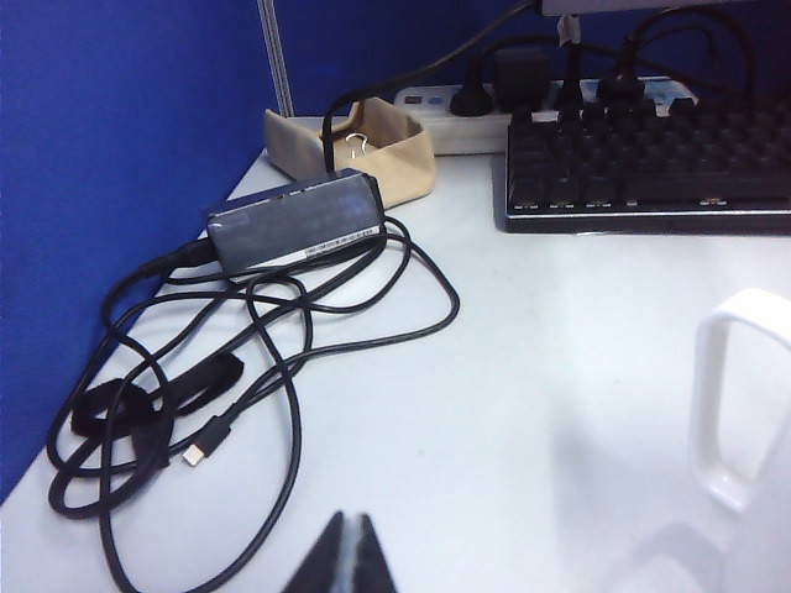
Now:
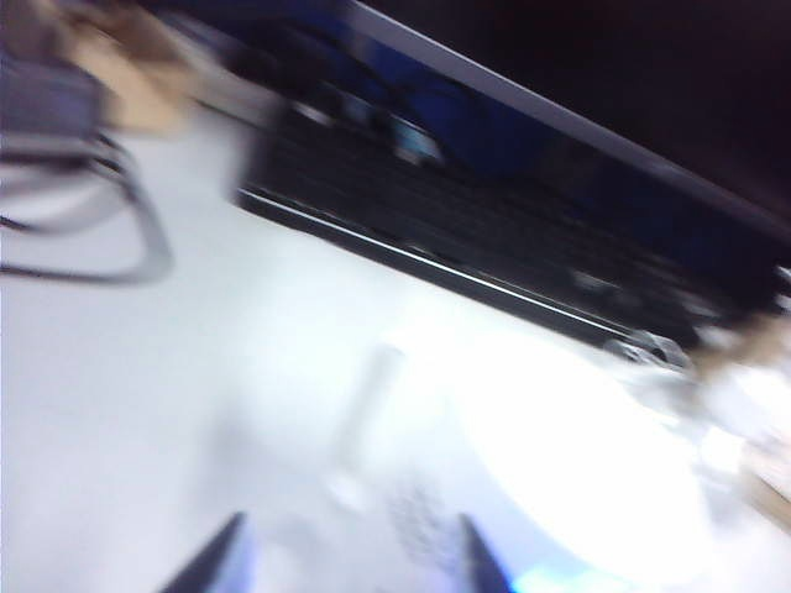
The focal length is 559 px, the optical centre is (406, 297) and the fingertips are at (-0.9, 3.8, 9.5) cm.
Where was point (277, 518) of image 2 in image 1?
[662, 530]
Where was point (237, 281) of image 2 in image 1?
[530, 301]
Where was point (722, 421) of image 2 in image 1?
out of view
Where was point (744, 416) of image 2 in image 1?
out of view
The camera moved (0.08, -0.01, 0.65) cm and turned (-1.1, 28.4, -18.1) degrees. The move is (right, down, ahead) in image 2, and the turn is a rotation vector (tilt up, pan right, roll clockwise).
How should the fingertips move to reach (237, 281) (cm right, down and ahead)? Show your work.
In image 1: (530, 301)
Lens distortion: small
Corrected for the turn = (530, 301) rotated by (1.1, -28.4, 18.1) degrees = (246, 284)
Parallax in x = 246 - 237 = 9 px, too small to triangulate
Depth by eye ~ 33.6 cm
Right of the camera = (x - centre x) * depth / focal length = (237 - 406) * 33.6 / 559 = -10.2 cm
Down from the camera = (y - centre y) * depth / focal length = (281 - 297) * 33.6 / 559 = -1.0 cm
Offset = (right, down, depth) - fingertips = (-10.2, -1.0, 33.6) - (-0.9, 3.8, 9.5) = (-9.3, -4.8, 24.1) cm
Between the fingers? no
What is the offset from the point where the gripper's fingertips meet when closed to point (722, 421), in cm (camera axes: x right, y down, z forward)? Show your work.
In image 1: out of view, so can't triangulate
Depth by eye ~ 28.7 cm
Right of the camera = (x - centre x) * depth / focal length = (722 - 406) * 28.7 / 559 = 16.2 cm
Down from the camera = (y - centre y) * depth / focal length = (421 - 297) * 28.7 / 559 = 6.4 cm
Offset = (right, down, depth) - fingertips = (16.2, 6.4, 28.7) - (-0.9, 3.8, 9.5) = (17.1, 2.6, 19.2) cm
Between the fingers? no
